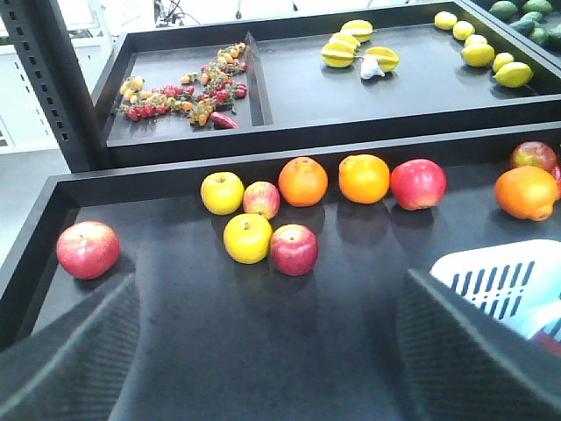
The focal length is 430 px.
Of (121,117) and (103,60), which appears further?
(103,60)

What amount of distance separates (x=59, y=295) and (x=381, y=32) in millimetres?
1241

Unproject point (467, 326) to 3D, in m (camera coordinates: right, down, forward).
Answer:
(0.042, 0.028, 0.094)

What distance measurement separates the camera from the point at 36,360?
0.080 m

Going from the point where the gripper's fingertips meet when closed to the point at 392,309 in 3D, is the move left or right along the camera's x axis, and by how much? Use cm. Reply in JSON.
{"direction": "right", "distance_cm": 15.2}

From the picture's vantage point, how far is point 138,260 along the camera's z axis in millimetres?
727

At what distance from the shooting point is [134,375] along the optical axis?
19.79 inches

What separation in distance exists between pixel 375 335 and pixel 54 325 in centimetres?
55.3

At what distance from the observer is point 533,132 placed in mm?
847

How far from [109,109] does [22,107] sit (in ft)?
1.689

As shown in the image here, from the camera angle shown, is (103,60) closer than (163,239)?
No

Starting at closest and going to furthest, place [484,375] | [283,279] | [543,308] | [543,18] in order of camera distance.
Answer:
[484,375]
[543,308]
[283,279]
[543,18]

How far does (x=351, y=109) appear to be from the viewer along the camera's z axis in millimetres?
1080

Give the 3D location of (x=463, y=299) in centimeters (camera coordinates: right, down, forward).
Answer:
(4.5, 2.5, 10.4)

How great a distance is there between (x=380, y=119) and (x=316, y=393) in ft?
1.878

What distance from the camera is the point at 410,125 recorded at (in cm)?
93.1

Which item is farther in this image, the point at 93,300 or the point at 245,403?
the point at 245,403

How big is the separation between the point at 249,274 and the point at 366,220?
235mm

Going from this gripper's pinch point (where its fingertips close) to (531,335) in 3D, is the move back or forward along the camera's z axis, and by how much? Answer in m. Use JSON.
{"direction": "forward", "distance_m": 0.337}

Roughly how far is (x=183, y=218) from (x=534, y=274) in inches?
21.92

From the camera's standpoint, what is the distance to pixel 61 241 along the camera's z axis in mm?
671

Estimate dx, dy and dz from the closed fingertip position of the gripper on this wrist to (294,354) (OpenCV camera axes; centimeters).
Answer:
(3.1, 18.6, 46.4)

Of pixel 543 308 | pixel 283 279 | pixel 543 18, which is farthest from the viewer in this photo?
pixel 543 18

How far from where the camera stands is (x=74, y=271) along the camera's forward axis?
2.175 feet

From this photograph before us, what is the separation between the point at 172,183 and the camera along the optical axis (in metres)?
0.838

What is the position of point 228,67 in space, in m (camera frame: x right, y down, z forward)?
(-0.127, -0.365, 1.262)

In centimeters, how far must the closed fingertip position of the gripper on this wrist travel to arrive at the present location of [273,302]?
54.6
